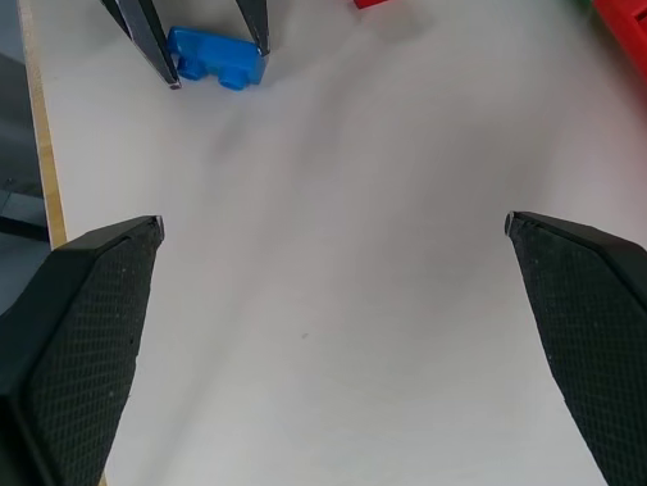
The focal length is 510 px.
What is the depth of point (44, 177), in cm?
16.9
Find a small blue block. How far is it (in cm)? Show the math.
Position in the image: (205, 54)
Opposite edges: (168, 48), (262, 71)
Span in the image = sqrt((262 - 168)^2 + (71 - 48)^2) = 97 px
Real span ≈ 3.4 cm
Distance = focal length * real span / span in the image = 510 * 3.4 / 97 = 17.9 cm
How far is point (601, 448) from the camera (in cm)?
7.1
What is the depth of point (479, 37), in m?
0.193
